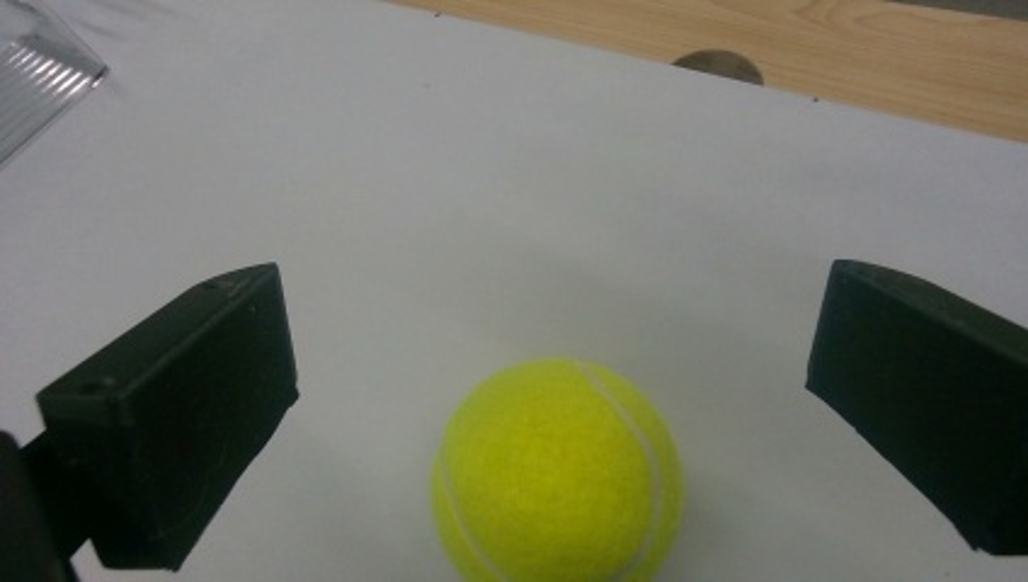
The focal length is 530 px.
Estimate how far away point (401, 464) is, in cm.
18.6
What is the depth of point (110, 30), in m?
0.350
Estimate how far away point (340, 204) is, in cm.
24.6
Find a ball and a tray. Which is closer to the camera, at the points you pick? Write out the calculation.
Ball: pixel (558, 474), depth ≈ 11.4 cm
Tray: pixel (42, 73), depth ≈ 33.4 cm
Compare the depths: 11.4 < 33.4
Closer to the camera: ball
